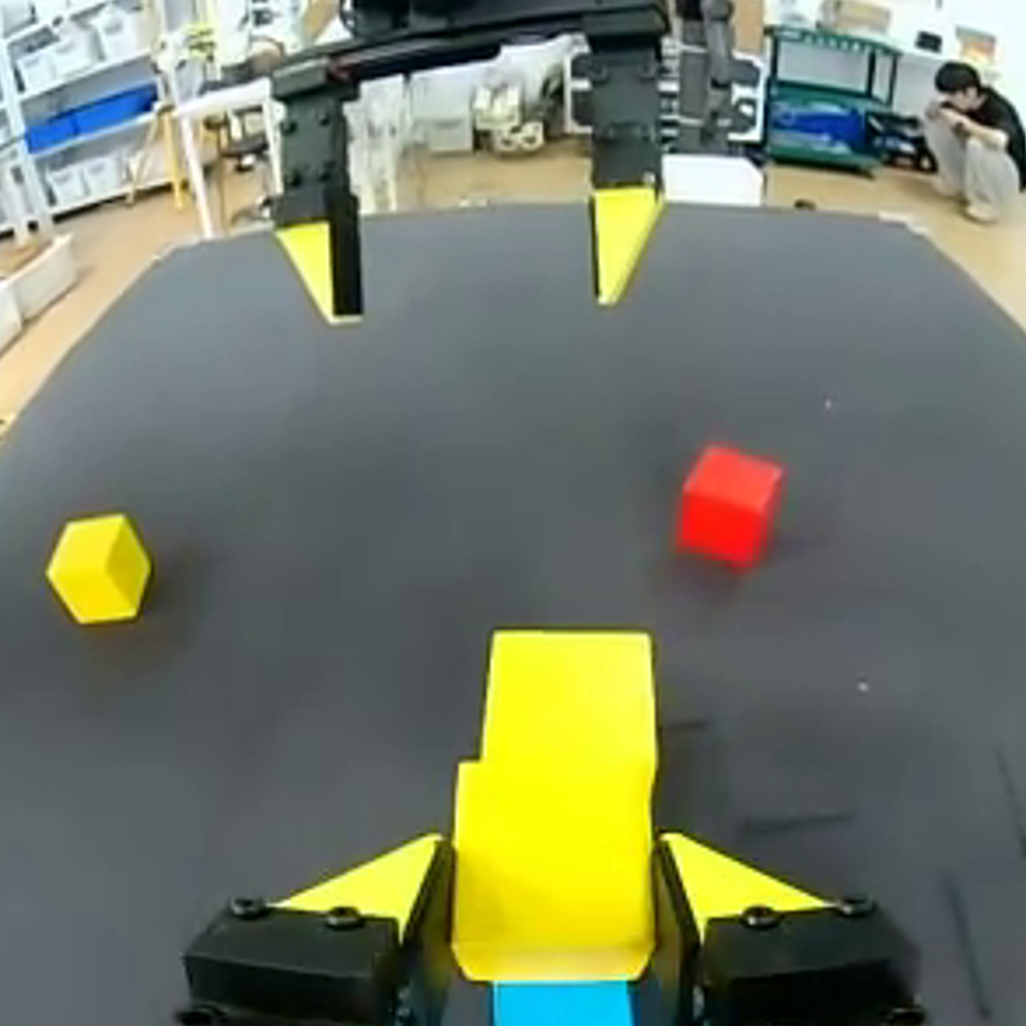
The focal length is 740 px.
In a mirrored copy of this image, which would be further left, the small matte blue cube at (551, 1024) or the yellow cube at (103, 569)? Answer: The small matte blue cube.
A horizontal line sweeps down the photo from the top edge. Which of the small matte blue cube at (551, 1024) or the yellow cube at (103, 569) does it touch first? Answer: The yellow cube.
If the two objects were actually the same size, which would look bigger in the image, the small matte blue cube at (551, 1024) or the red cube at (733, 488)? Answer: The small matte blue cube.
Does `assert z(the yellow cube at (103, 569)) <= z(the small matte blue cube at (551, 1024))` pass, with z the distance along the camera's optical axis? Answer: No.
To slide the yellow cube at (103, 569) toward the red cube at (733, 488), which way should I push it, right or left, from the camera's view? Answer: Right.
